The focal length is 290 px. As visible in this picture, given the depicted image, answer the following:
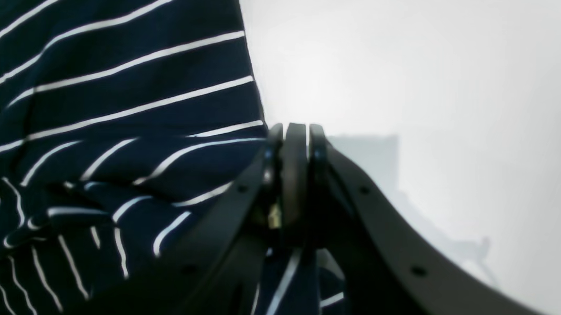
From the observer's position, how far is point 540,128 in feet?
0.524

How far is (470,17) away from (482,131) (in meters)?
0.067

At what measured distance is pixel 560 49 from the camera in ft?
0.498

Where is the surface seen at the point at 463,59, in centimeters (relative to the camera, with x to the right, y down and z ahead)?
(10.8, -5.8, 16.3)

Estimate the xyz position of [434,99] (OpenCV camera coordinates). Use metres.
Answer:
(0.094, -0.035, 0.169)

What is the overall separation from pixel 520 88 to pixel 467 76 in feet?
0.103

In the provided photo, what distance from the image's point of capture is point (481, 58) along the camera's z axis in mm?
161

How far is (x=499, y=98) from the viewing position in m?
0.162

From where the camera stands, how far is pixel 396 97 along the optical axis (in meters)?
0.173

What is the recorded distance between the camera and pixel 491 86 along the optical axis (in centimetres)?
16.2

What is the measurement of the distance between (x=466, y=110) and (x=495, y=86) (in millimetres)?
21

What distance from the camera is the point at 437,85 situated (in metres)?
0.168

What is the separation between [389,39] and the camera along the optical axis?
6.65 inches

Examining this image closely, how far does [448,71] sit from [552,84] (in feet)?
0.196

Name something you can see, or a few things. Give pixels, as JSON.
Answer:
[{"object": "wrinkled cloth", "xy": [124, 137]}]
